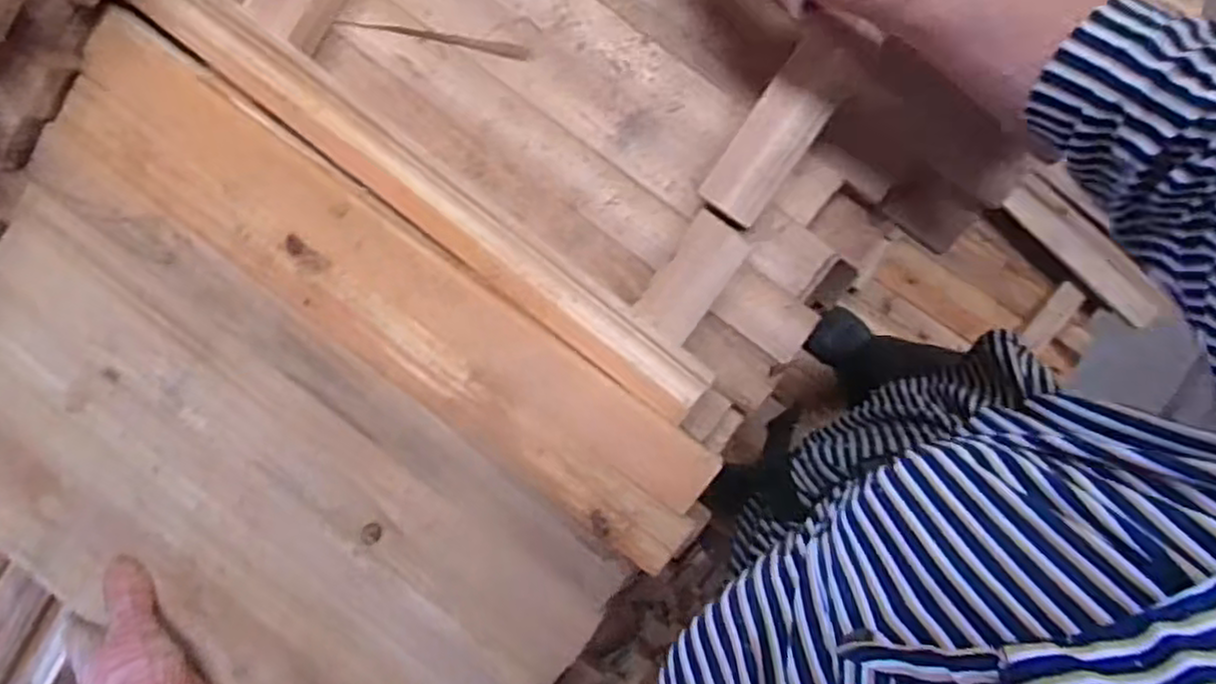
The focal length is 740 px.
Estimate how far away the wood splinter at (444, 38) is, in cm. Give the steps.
Edges: (343, 20), (531, 55)
Physical span ≈ 13.7 cm
Span in the image = √((531 − 343)² + (55 − 20)²) = 191 px
Distance = focal length × physical span / span in the image = 740 × 13.7 / 191 = 53.1 cm
